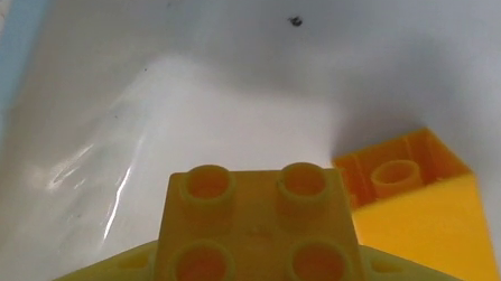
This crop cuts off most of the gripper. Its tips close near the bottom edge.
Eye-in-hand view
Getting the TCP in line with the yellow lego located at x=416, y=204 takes 3.8 cm to the right and 0.2 cm up.
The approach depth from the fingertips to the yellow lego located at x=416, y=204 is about 1.9 cm.
